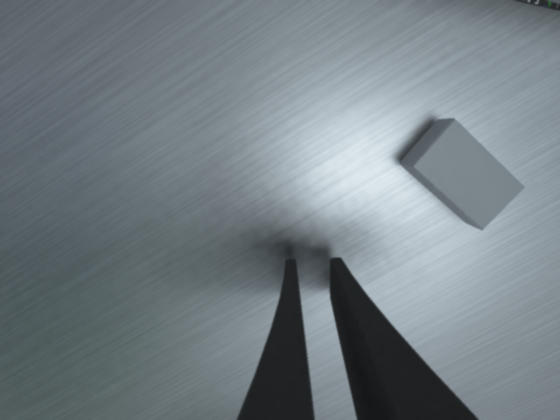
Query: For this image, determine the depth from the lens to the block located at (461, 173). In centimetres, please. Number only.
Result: 10.1
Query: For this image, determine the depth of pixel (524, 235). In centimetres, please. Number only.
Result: 11.9
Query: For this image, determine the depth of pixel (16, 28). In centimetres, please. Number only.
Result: 9.4
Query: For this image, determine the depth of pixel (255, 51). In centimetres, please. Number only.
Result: 9.9
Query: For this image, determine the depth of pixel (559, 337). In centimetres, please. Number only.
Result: 13.1
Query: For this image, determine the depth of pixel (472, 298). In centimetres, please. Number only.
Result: 12.5
